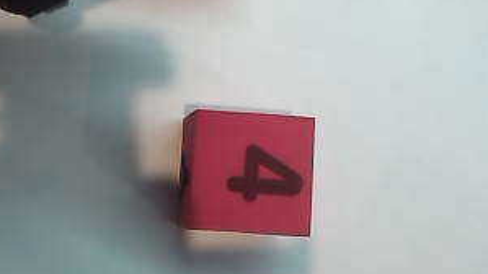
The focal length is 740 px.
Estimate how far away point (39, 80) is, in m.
0.343
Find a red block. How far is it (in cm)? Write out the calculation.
Position in the image: (247, 162)
Endpoints: (243, 232), (250, 113)
Size in pixels = √((250 − 243)² + (232 − 113)²) = 119 px
Actual size ≈ 4.9 cm
Depth = focal length × actual size / size in pixels = 740 × 4.9 / 119 = 30.5 cm
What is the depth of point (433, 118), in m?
0.375
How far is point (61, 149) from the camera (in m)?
0.341
